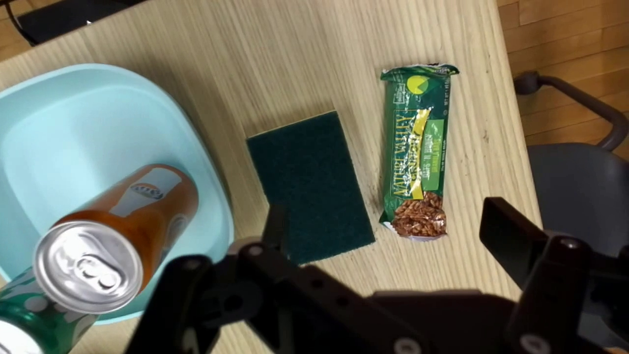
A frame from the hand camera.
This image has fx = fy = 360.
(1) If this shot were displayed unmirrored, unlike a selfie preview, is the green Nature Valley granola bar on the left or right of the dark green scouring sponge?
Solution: right
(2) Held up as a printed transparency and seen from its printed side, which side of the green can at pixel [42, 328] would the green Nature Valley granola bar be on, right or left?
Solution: right
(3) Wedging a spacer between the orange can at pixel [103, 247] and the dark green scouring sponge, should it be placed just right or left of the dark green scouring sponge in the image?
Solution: left
